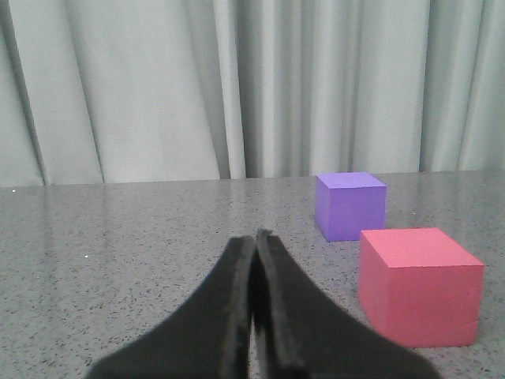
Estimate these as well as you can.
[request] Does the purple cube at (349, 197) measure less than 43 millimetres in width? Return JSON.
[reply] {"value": false}
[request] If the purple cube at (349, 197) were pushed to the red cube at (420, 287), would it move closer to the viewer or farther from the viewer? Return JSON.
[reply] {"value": "closer"}
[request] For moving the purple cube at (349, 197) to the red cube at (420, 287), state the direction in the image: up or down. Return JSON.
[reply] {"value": "down"}
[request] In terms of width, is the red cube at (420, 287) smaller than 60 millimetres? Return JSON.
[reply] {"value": false}
